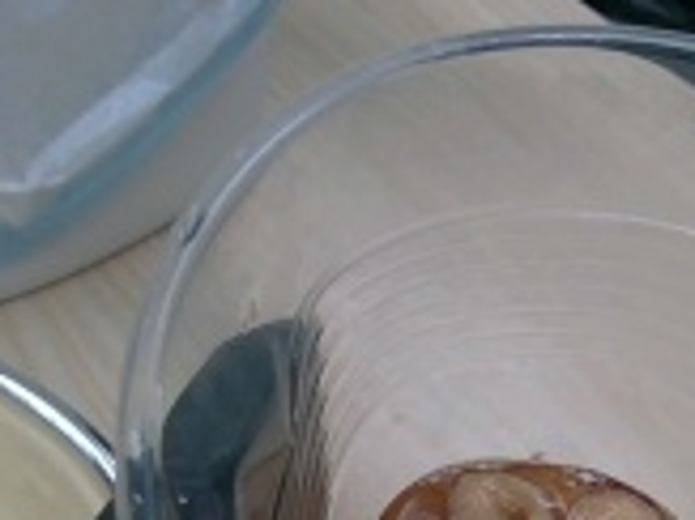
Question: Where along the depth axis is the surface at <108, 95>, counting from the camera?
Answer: 26.6 cm

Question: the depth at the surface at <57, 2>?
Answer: 24.1 cm

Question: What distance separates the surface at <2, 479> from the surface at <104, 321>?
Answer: 17.4 cm

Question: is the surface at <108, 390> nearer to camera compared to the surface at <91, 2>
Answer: no

